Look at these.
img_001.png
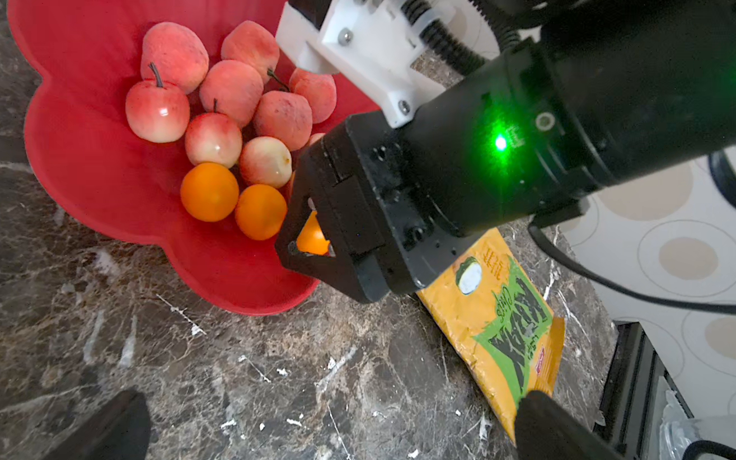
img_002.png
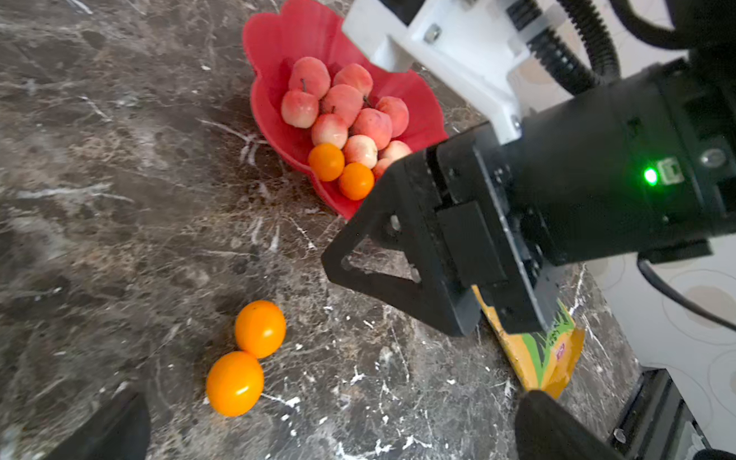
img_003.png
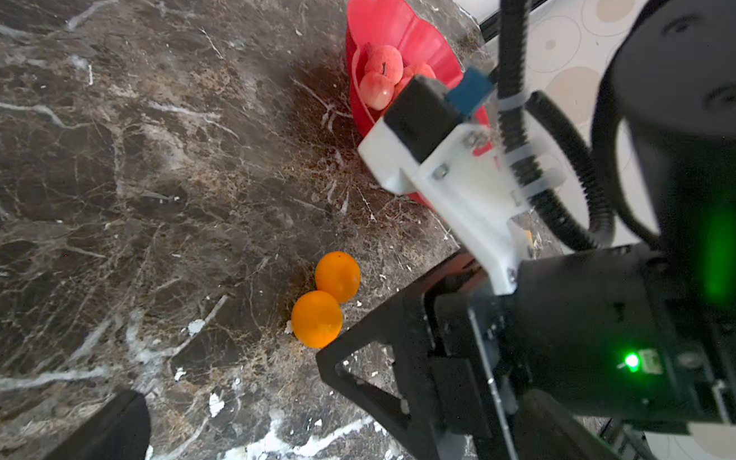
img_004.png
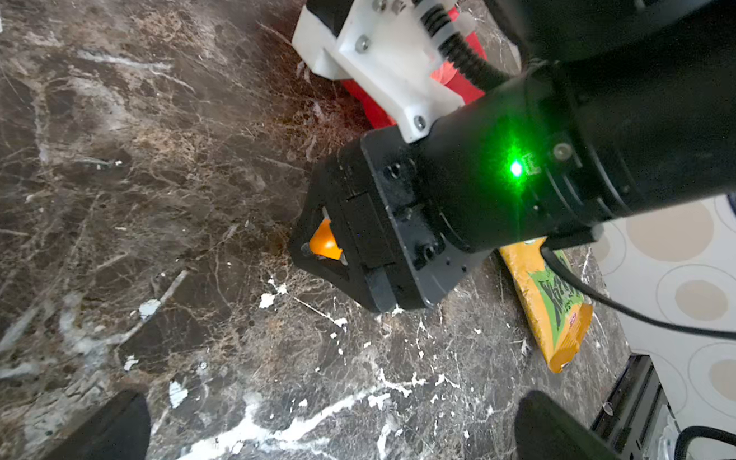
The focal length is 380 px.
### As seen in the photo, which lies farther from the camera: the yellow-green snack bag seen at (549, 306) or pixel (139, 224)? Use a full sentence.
The yellow-green snack bag seen at (549, 306) is the farther one.

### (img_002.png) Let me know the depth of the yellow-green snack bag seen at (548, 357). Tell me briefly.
The depth is 43.5 cm.

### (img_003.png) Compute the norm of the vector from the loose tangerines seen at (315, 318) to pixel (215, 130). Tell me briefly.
Around 13.5 cm, point to point.

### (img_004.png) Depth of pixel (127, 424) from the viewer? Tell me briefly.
8.5 cm from the camera.

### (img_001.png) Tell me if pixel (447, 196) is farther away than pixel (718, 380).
nope

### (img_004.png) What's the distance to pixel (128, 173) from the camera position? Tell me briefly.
Around 18.0 cm.

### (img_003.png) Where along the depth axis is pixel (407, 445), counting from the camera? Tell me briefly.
16.6 cm or so.

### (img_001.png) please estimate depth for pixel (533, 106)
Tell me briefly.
Roughly 12.1 cm.

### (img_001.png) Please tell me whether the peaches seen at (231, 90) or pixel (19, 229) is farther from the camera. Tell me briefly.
The peaches seen at (231, 90).

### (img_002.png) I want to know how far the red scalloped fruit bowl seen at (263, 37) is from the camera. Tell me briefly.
Around 31.7 cm.

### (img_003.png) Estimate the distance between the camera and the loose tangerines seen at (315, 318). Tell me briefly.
Its depth is about 23.4 cm.

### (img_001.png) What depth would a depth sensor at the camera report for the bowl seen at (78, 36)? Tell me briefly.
Roughly 18.0 cm.

